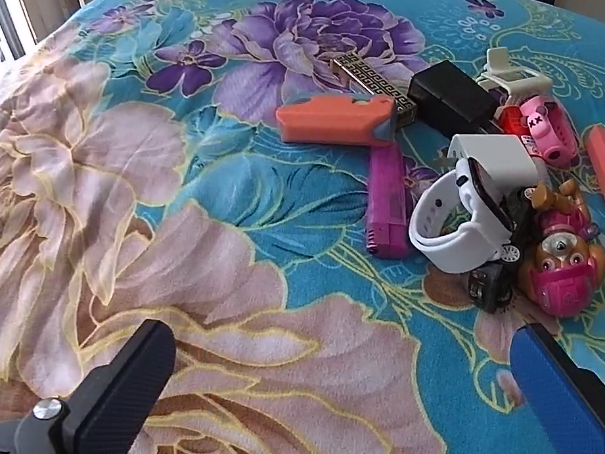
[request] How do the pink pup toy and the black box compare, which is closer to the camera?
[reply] The pink pup toy
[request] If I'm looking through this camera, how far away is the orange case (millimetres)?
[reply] 229 mm
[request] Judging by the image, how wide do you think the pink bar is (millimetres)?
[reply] 24 mm
